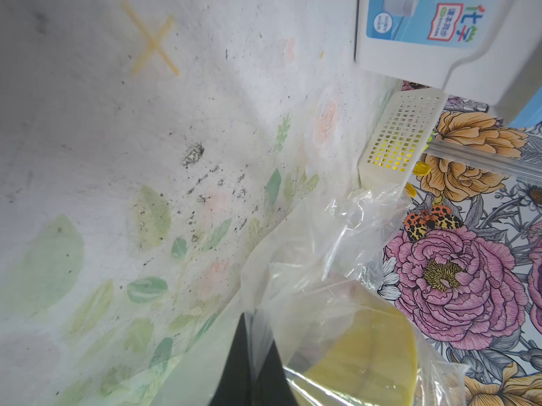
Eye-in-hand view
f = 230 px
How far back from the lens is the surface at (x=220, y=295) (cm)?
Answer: 24.6
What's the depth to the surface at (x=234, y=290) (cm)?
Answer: 27.0
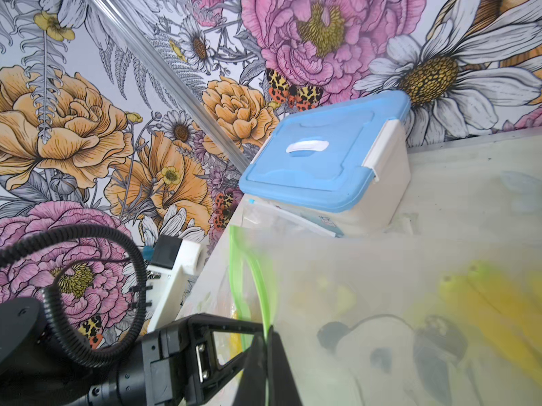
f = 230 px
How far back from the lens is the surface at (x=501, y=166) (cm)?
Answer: 41.1
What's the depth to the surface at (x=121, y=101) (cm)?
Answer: 63.8
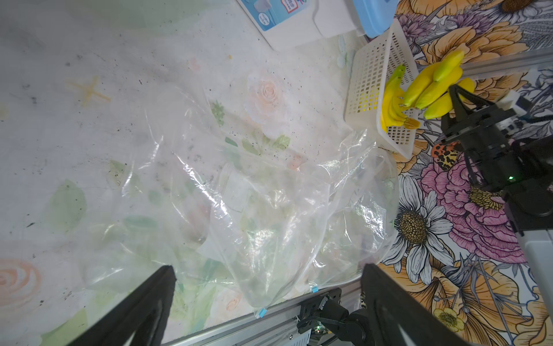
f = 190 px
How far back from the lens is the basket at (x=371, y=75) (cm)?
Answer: 47.8
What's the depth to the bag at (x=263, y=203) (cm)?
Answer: 36.4
